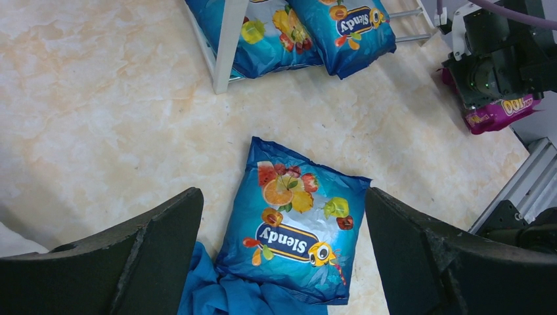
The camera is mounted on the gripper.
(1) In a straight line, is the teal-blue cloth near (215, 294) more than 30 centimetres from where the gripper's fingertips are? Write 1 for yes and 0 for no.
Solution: 0
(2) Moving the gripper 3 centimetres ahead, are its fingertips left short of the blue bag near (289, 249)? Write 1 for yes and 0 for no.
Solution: 1
